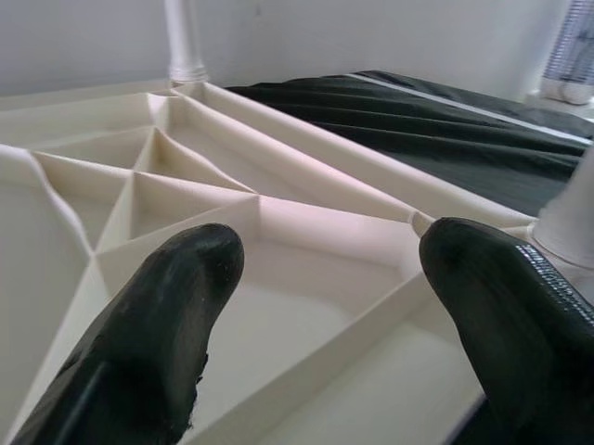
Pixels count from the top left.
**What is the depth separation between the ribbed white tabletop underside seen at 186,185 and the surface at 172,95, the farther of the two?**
The surface at 172,95 is farther by 9.1 in.

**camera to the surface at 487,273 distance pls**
2.9 in or so.

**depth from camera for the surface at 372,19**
Around 31.7 in.

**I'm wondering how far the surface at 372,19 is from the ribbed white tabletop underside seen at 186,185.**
Roughly 28.4 in.

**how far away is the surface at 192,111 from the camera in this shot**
18.6 in from the camera.

